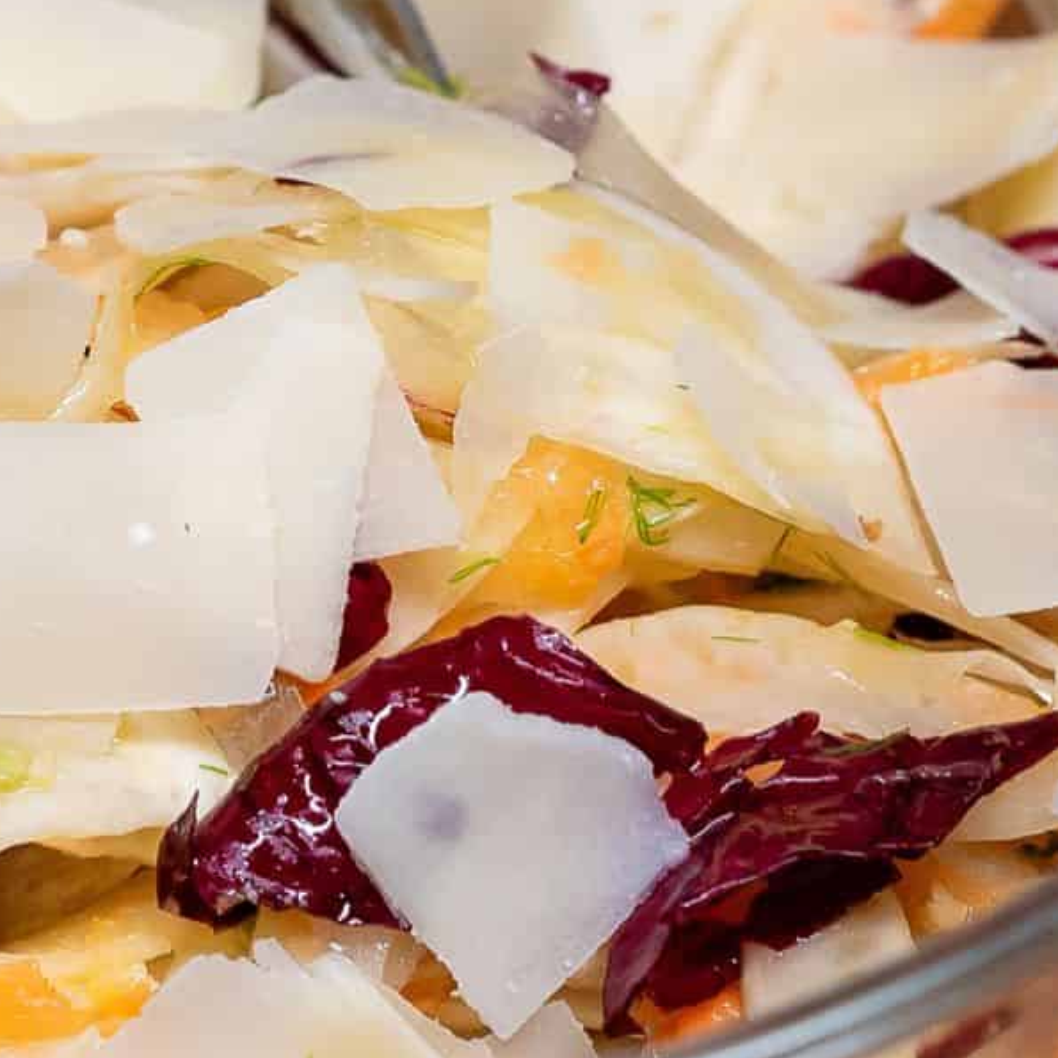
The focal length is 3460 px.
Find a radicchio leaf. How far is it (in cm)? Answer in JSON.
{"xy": [347, 735], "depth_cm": 29.8}
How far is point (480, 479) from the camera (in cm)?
31.4
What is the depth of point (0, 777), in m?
0.300
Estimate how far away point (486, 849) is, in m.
0.290
